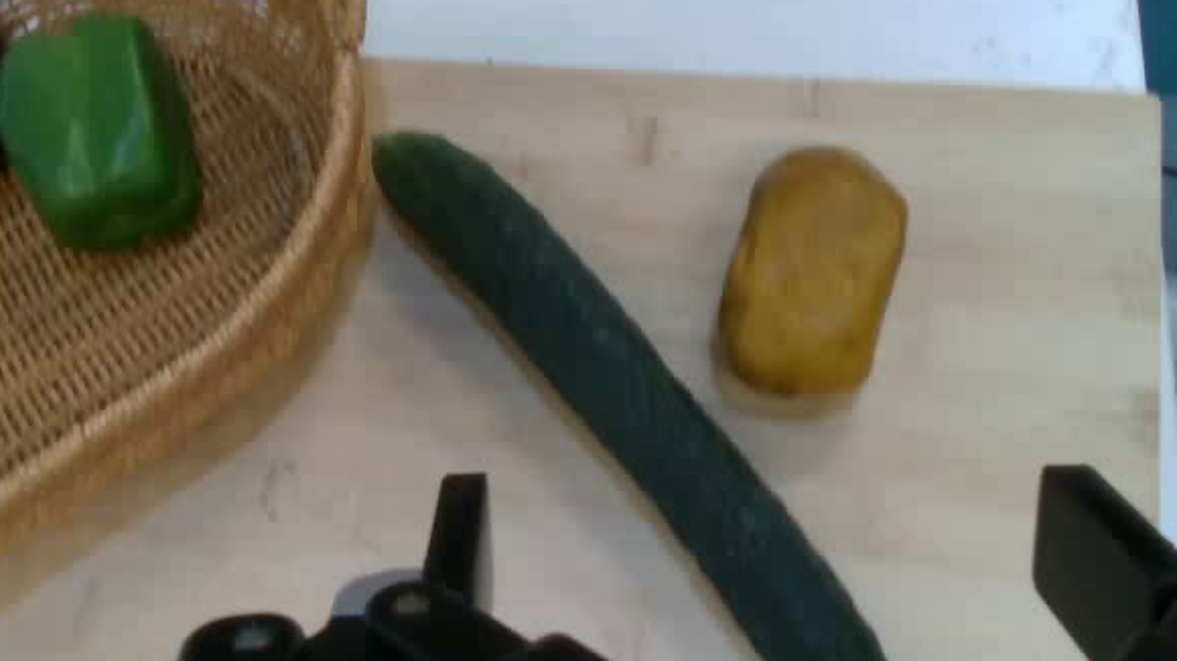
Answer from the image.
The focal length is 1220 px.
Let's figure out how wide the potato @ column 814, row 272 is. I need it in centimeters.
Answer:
Around 5 cm, I'd say.
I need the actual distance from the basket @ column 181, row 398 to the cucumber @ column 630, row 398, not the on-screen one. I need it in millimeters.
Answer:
Close to 156 mm.
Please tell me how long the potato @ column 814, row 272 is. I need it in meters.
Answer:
Approximately 0.09 m.
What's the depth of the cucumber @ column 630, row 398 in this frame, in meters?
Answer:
Somewhere near 0.42 m.
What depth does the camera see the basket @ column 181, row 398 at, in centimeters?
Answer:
43 cm, roughly.
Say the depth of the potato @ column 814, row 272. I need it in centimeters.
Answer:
About 41 cm from the camera.
